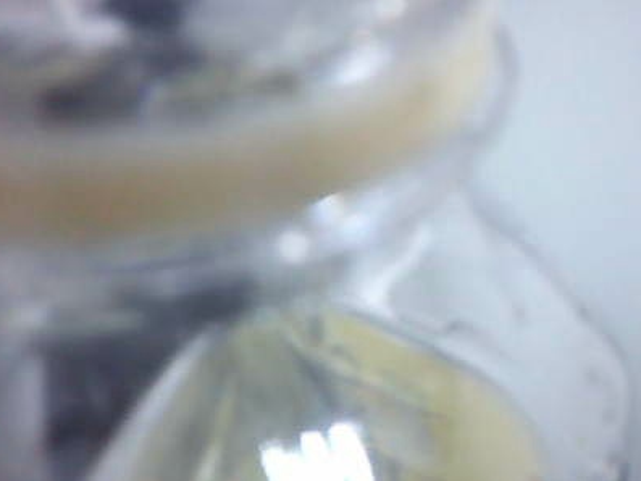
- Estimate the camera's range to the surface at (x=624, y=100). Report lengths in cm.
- 35.3 cm.
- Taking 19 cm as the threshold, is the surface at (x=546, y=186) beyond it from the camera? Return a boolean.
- True
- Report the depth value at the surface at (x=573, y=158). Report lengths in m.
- 0.352 m.
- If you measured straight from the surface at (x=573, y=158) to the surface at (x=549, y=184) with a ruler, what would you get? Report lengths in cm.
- 1.7 cm.
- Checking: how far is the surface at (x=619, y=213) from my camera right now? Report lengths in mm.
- 338 mm.
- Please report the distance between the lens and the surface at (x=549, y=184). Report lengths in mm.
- 352 mm.
